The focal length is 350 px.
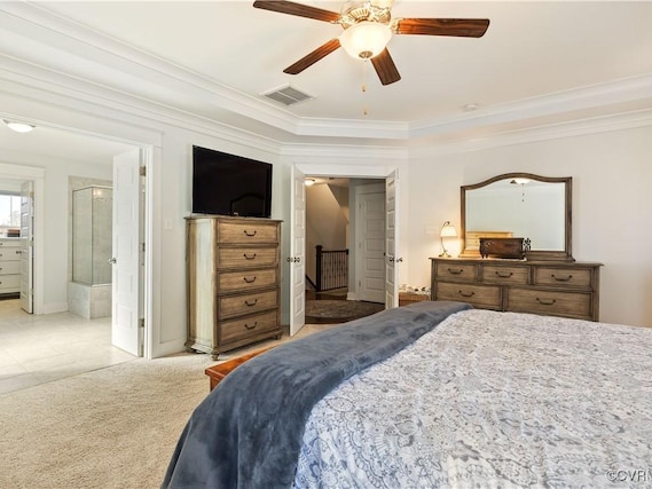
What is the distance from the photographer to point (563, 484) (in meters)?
0.74

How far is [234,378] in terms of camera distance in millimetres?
1201

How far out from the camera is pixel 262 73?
3.03 meters

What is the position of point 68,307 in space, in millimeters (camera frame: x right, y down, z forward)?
(-4106, 1001, 5460)

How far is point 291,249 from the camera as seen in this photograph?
424 centimetres

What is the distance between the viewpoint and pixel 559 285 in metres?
3.51

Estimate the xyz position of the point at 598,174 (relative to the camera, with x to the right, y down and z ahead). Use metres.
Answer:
(2.82, -0.73, 3.81)

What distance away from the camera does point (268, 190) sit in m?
4.39

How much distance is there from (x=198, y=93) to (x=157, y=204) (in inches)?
44.1

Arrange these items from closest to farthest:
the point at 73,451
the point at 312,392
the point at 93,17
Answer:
the point at 312,392 → the point at 73,451 → the point at 93,17

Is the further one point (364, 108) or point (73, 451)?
point (364, 108)

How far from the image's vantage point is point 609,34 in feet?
8.39

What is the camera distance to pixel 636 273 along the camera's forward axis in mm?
3639

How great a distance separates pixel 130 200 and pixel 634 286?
16.7ft

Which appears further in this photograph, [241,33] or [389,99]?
[389,99]

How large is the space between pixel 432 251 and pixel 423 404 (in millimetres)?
3871

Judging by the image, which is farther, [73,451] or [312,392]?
[73,451]

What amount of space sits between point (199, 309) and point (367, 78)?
8.87ft

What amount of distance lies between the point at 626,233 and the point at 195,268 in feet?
14.3

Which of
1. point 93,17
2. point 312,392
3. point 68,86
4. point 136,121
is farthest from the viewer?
point 136,121

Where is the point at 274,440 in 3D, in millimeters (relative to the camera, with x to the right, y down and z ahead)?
(-152, 571, 1028)

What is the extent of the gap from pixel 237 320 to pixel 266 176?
5.85 feet

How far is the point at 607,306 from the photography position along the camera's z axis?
376 centimetres
